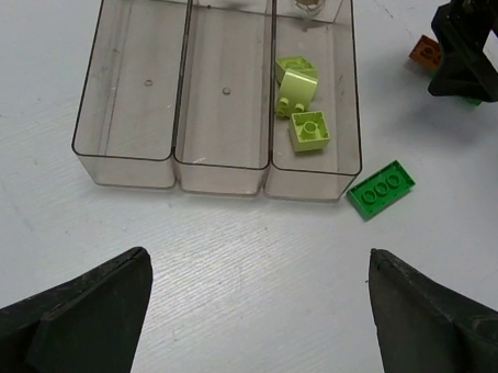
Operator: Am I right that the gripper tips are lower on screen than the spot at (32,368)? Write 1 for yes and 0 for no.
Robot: 0
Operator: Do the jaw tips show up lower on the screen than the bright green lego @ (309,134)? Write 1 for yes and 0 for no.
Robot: 1
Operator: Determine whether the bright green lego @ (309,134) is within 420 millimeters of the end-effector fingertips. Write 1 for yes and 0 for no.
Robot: 1
